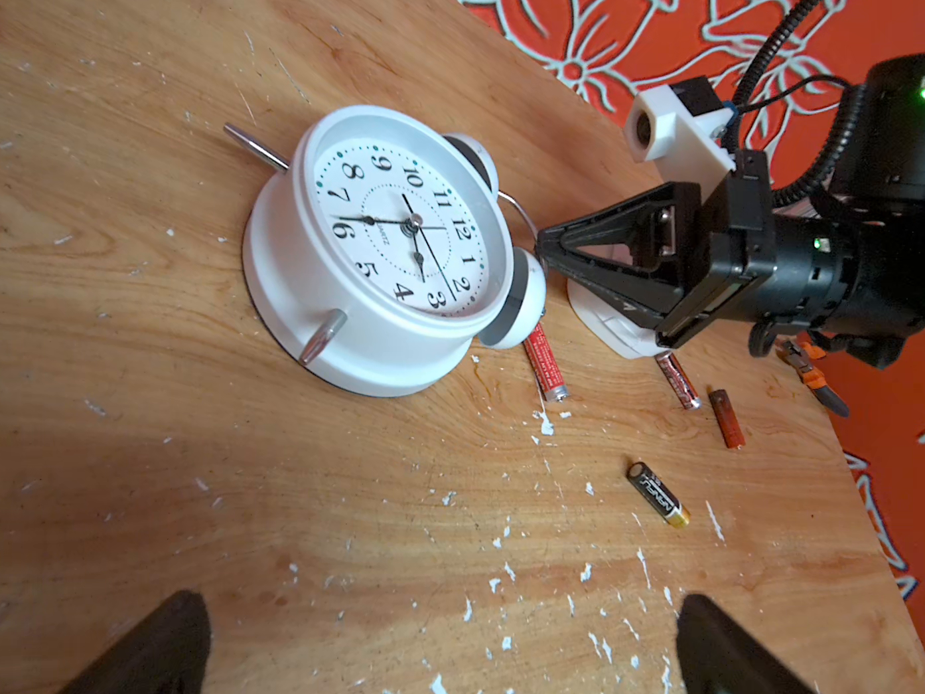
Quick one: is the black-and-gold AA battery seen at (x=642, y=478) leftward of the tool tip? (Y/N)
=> N.
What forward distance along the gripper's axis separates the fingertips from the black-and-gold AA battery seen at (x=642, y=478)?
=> 160 mm.
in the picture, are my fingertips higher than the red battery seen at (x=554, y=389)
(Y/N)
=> N.
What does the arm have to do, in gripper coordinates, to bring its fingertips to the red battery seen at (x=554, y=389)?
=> 59 mm to the right / 43 mm down / 166 mm forward.
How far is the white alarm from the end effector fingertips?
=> 131 mm.
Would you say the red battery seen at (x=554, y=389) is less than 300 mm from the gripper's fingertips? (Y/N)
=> Y.
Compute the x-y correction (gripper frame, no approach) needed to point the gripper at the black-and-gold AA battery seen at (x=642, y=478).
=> 120 mm to the right / 100 mm down.
